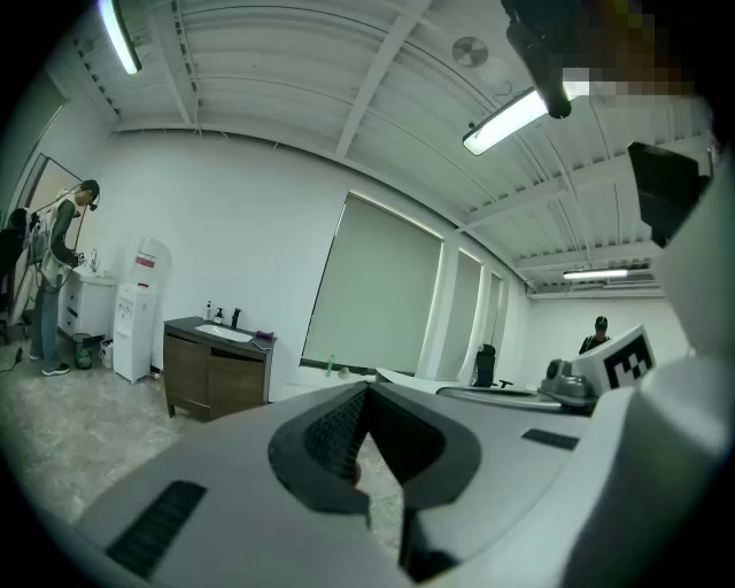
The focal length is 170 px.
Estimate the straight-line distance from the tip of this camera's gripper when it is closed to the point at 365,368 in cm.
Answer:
207.8

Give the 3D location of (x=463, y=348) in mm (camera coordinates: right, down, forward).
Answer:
(1615, 867, 2613)

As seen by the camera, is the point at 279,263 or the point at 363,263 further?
the point at 363,263

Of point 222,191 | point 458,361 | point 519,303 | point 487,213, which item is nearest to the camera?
point 222,191

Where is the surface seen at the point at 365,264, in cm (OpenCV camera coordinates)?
(-0.7, -37.8, 203.3)

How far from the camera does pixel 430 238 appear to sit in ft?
7.93

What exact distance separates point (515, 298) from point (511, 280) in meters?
0.39

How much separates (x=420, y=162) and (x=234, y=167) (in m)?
2.06

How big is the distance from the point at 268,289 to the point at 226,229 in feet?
2.45

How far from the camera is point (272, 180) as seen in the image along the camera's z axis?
151.0cm

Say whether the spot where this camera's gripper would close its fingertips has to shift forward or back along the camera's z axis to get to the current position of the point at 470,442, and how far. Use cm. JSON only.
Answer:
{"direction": "back", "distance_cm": 6.5}

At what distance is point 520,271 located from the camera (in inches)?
113.53

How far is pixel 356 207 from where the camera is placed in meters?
2.00

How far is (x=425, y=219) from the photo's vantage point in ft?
7.39

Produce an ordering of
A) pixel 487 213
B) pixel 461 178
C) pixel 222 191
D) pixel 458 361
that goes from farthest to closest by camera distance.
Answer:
pixel 458 361 > pixel 487 213 > pixel 461 178 > pixel 222 191

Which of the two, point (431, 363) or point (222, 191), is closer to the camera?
point (222, 191)

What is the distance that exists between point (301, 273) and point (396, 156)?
1653 millimetres

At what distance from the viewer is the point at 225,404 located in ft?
2.95

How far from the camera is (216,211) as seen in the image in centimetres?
130.8

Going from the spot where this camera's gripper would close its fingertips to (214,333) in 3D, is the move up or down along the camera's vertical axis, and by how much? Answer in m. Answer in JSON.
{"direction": "down", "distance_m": 0.245}

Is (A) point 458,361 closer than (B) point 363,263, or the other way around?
(B) point 363,263

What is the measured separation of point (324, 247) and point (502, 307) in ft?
11.55

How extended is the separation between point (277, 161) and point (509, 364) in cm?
524.8

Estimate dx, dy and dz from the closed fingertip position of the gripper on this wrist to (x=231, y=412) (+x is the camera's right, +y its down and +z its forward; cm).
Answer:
(-96.5, 77.4, 80.0)

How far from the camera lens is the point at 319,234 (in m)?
1.69

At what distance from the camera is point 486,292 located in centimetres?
268.3

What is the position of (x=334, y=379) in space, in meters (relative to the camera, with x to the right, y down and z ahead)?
(-0.343, 0.904, 1.769)
